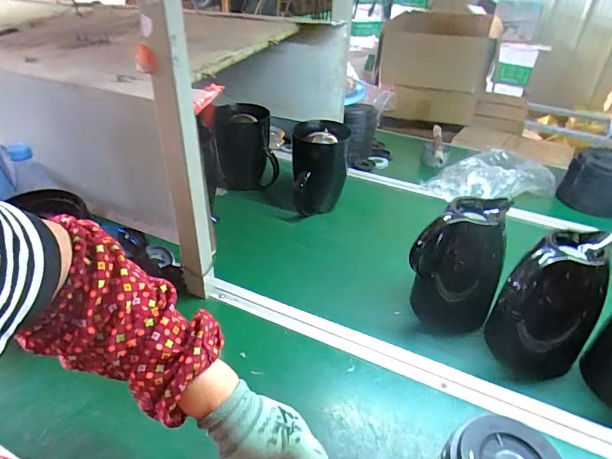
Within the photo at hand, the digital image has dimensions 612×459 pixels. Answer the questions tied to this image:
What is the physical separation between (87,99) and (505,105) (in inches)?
81.15

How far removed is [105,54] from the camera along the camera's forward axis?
0.764 meters

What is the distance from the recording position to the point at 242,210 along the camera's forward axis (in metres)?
0.936

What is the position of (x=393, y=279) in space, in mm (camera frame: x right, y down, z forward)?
(161, 92, 764)

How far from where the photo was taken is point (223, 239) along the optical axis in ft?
2.864

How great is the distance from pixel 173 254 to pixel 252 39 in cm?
43.5

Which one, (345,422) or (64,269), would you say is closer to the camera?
(64,269)

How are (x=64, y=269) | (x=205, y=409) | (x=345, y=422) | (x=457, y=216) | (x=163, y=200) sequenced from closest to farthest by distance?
(x=64, y=269), (x=205, y=409), (x=345, y=422), (x=457, y=216), (x=163, y=200)

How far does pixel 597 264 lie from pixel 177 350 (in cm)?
51.1

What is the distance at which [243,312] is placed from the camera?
0.696 meters

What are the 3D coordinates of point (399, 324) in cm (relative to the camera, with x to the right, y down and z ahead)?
(15.9, 16.0, 70.2)

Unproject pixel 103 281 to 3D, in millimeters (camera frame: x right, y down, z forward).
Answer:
(-179, 46, 367)

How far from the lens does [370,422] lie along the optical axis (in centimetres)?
54.4

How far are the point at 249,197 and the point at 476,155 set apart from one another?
0.650 m

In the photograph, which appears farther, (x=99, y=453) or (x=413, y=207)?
(x=413, y=207)

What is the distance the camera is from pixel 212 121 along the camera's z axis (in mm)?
923

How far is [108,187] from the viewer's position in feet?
2.396

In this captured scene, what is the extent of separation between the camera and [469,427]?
474 mm

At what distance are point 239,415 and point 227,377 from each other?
4.1 cm

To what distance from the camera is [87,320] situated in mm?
364

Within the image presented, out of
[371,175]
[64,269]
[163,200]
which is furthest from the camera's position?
[371,175]

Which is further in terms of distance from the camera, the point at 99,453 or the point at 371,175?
the point at 371,175

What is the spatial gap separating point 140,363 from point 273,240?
525 mm
